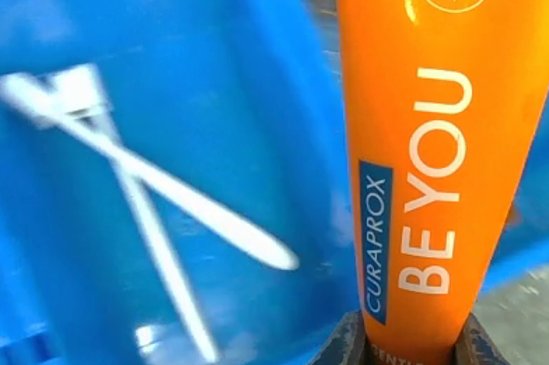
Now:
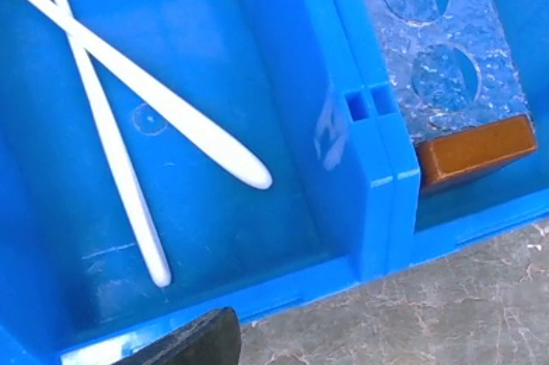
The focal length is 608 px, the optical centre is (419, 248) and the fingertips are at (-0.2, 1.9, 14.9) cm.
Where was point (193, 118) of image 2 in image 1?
[226, 219]
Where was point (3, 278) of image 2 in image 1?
out of view
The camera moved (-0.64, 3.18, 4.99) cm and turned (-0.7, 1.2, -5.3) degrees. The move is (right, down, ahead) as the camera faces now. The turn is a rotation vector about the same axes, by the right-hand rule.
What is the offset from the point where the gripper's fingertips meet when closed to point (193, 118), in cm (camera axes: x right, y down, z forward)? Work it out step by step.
In image 1: (226, 219)
Lens distortion: small
Without the rotation = (226, 219) rotated by (0.7, -1.2, 5.3) degrees = (216, 193)
Shift in y = 193 - 118 = 75 px
Pixels from centre = 193 - 248 = -55 px
Depth = (focal length × move down - pixels from centre × move ahead) / shift = (608 × 3.18 - (-55) × 4.99) / 75 = (1933.44 - (-274.45)) / 75 = 2207.89 / 75 = 29.4 cm
Right of the camera = (x - centre x) × depth / focal length = (193 - 419) × 29.4 / 608 = -10.9 cm
Down from the camera = (y - centre y) × depth / focal length = (118 - 248) × 29.4 / 608 = -6.3 cm
From the fingertips = (right, down, depth) - fingertips = (-10.9, -6.3, 29.4) - (-0.2, 1.9, 14.9) = (-10.7, -8.2, 14.5) cm
Between the fingers? no
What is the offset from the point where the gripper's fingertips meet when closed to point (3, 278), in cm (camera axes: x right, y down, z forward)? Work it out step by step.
In image 1: out of view, so can't triangulate
Estimated depth ≈ 21.0 cm
Right of the camera ≈ -14.6 cm
Down from the camera ≈ 1.1 cm
From the fingertips = (right, down, depth) - fingertips = (-14.6, 1.1, 21.0) - (-0.2, 1.9, 14.9) = (-14.4, -0.8, 6.1) cm
Between the fingers? no
